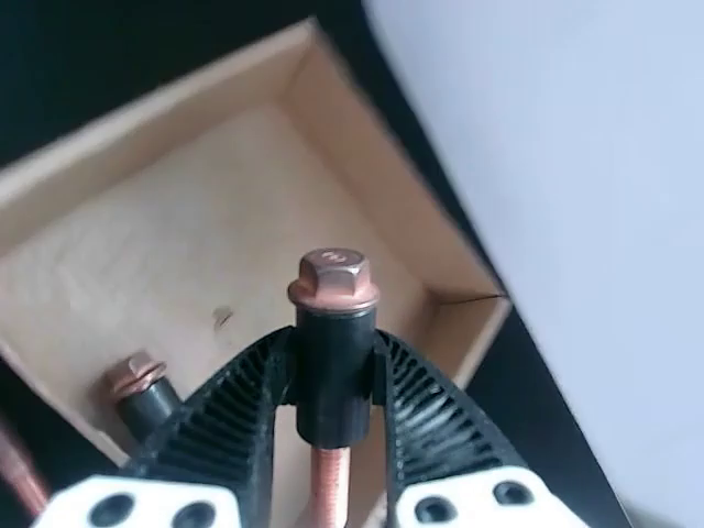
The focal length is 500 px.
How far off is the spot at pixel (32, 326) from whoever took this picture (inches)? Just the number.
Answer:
6.7
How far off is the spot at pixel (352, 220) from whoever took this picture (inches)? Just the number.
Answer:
10.5
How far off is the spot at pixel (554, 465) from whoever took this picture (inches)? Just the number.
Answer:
12.2
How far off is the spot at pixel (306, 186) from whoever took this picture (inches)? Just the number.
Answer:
10.0
